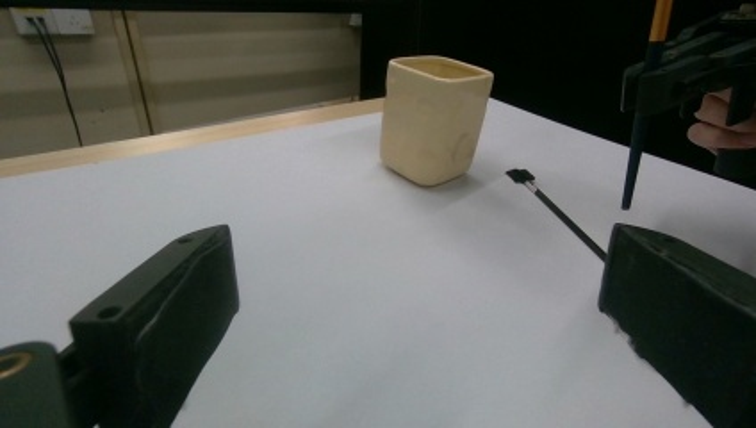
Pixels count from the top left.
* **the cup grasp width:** 96 mm
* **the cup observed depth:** 334 mm
